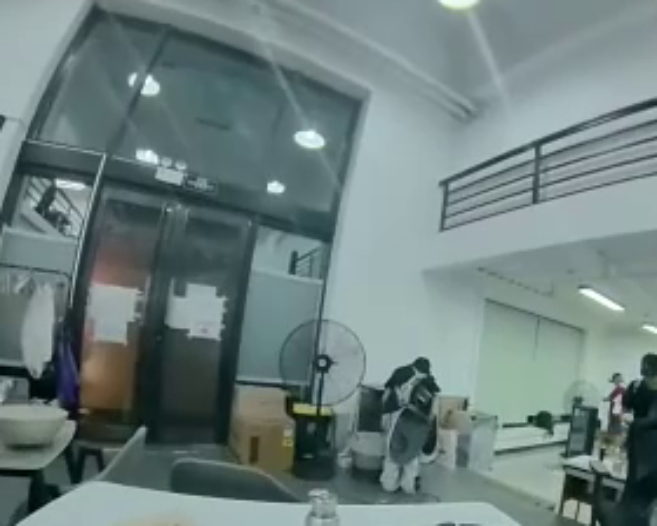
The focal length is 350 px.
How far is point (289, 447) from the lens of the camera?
3.01 m

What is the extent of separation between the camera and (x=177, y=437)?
137.03 inches

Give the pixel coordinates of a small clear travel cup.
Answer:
(320, 517)

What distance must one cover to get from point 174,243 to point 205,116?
143.2 centimetres

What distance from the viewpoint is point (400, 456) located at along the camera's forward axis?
2.58 meters

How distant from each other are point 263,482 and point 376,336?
10.051ft

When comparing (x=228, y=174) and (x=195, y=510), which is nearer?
(x=195, y=510)

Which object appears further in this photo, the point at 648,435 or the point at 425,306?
the point at 425,306

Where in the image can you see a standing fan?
(320, 376)

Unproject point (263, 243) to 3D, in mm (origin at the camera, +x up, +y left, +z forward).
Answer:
(225, 709, 4152)

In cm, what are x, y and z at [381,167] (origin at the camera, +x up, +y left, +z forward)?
(115.0, -59.3, 434.7)

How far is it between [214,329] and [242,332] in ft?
0.96

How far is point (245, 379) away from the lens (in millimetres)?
3785

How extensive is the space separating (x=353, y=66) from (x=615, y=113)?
3.09 meters

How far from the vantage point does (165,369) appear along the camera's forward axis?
3609 mm

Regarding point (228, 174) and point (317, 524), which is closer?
point (317, 524)

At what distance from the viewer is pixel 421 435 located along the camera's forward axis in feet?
8.43

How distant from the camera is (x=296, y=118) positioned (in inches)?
175.38

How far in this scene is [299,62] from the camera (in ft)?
14.49
